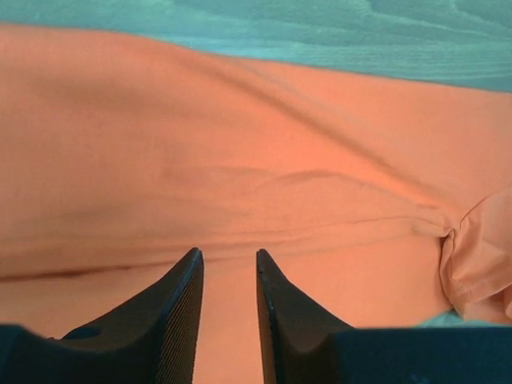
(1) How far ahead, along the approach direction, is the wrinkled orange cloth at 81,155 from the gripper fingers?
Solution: Roughly 0.052 m.
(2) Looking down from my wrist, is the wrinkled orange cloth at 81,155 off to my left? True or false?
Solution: true
